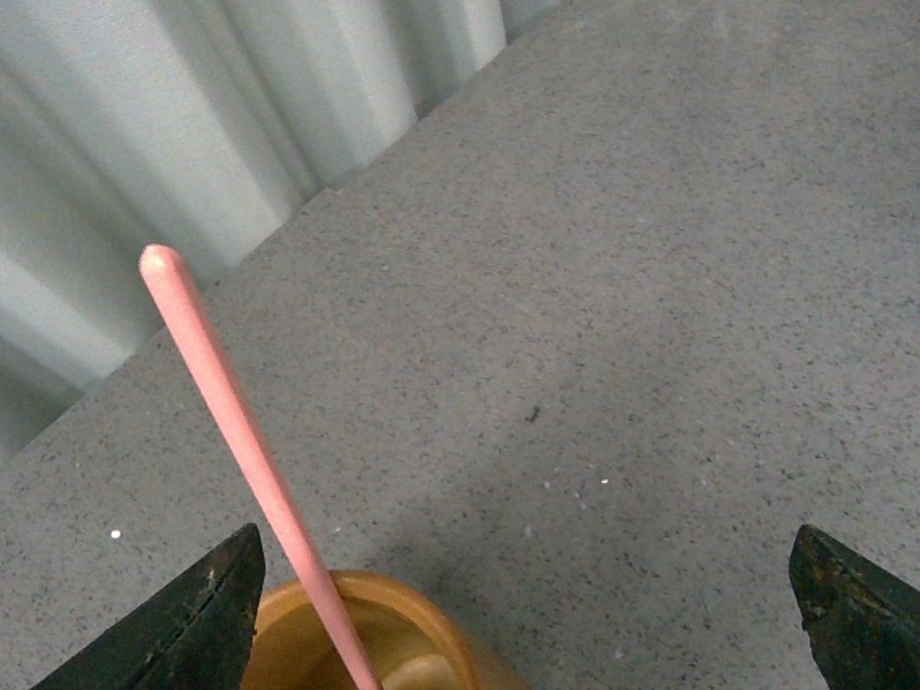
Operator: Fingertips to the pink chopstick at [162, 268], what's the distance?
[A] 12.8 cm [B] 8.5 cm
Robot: B
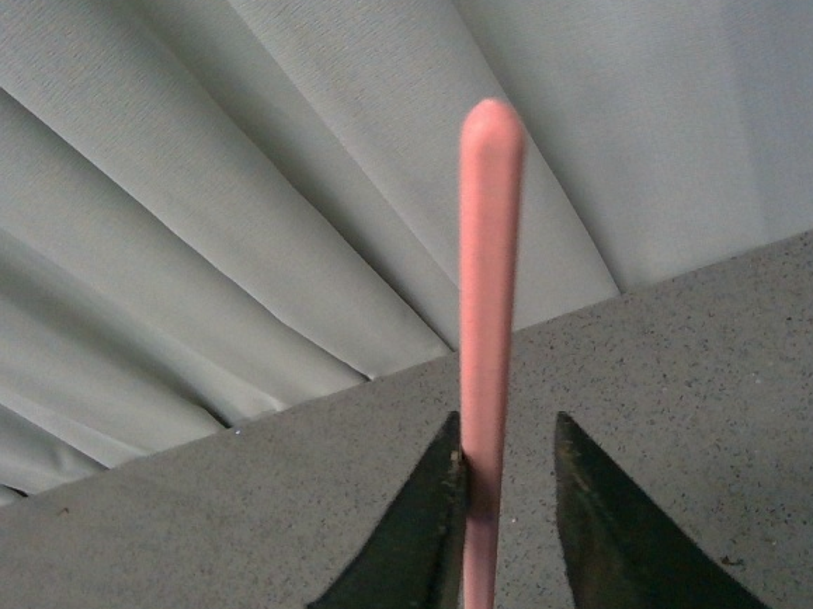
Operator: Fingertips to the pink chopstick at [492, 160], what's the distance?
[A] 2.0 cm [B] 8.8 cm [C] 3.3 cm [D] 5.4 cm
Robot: D
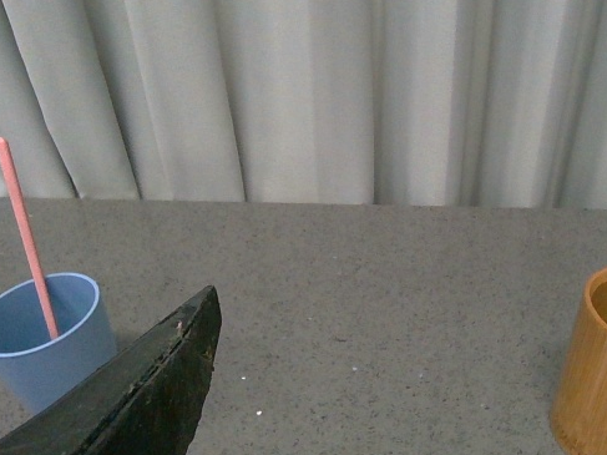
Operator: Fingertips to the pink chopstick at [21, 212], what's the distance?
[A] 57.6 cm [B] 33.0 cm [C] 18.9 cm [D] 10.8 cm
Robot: B
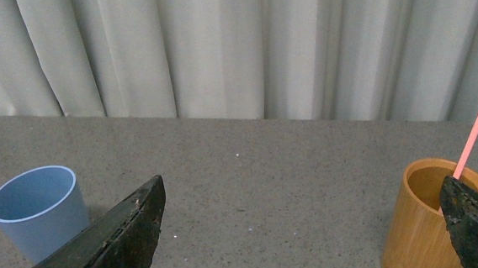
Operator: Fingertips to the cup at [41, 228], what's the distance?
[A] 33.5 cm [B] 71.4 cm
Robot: A
